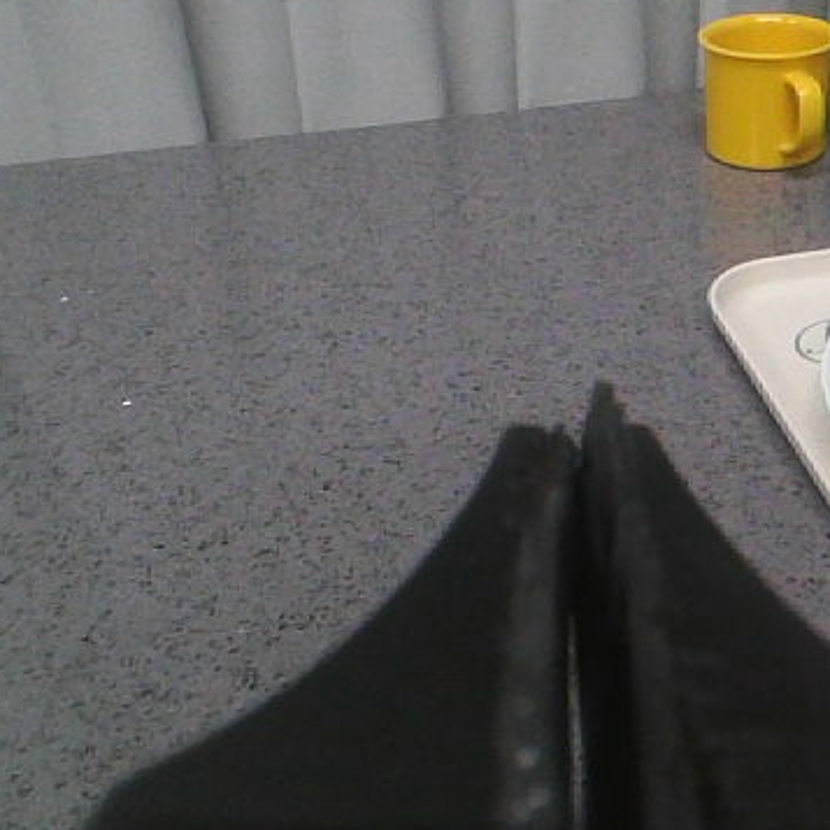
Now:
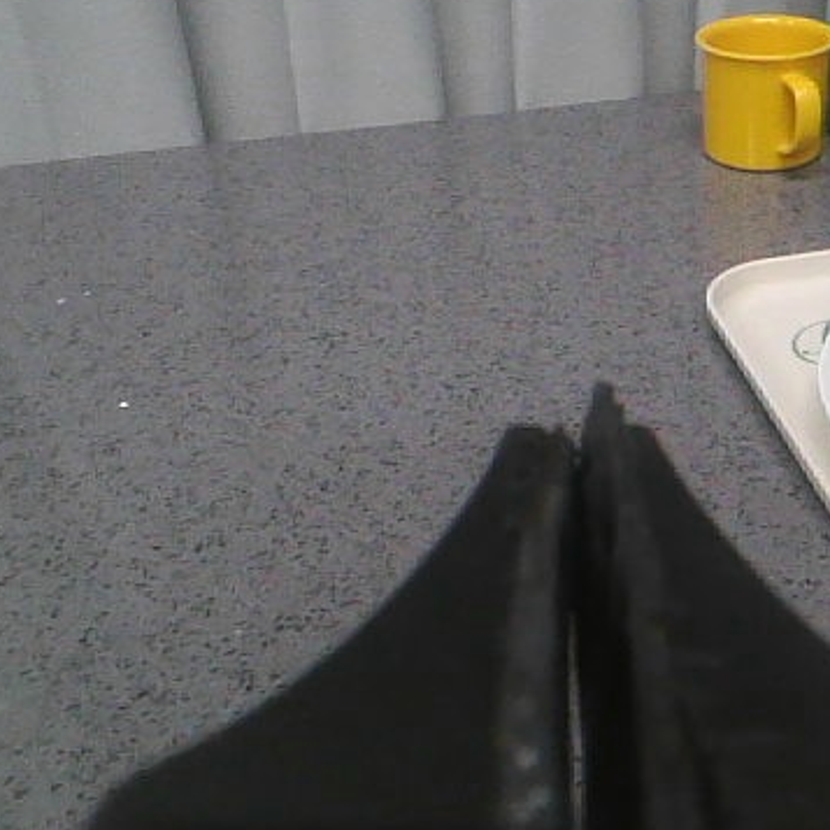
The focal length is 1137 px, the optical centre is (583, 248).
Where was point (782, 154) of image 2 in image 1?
[784, 153]
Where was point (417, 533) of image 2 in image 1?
[420, 531]
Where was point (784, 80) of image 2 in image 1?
[787, 79]
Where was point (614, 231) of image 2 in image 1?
[617, 230]
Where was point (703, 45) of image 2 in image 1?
[705, 44]
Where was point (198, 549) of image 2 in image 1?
[202, 548]
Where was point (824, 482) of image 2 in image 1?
[827, 481]
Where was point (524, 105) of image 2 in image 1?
[526, 104]
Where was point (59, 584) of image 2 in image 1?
[62, 582]
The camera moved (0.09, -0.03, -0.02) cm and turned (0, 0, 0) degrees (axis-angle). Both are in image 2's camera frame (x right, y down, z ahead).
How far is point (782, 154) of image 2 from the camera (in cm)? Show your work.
In image 1: (784, 153)
Lens distortion: small
With the camera's turn undone = (784, 153) rotated by (0, 0, 0) degrees = (784, 153)
Shift in x = 784 - 782 = 2 px, too small to triangulate
Depth by eye ~ 62.9 cm
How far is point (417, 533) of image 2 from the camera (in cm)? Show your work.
In image 1: (420, 531)
Lens distortion: small
With the camera's turn undone = (420, 531) rotated by (0, 0, 0) degrees = (420, 531)
Shift in x = 420 - 417 = 3 px, too small to triangulate
Depth by eye ~ 37.9 cm
